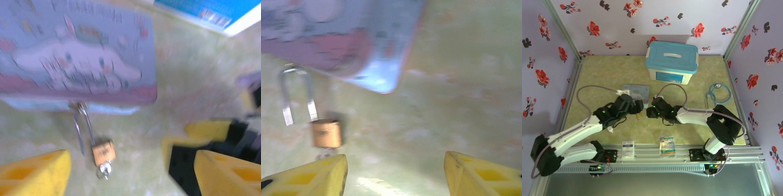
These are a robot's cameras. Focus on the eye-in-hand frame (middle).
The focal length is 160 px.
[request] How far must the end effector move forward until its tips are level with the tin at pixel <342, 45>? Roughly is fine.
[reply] Around 2 cm forward.
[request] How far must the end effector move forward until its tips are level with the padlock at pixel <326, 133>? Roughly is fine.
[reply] Around 5 cm forward.
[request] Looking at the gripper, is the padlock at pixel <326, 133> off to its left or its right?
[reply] Left!
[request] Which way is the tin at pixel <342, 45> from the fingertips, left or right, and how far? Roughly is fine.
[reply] Close to 3 cm to the left.
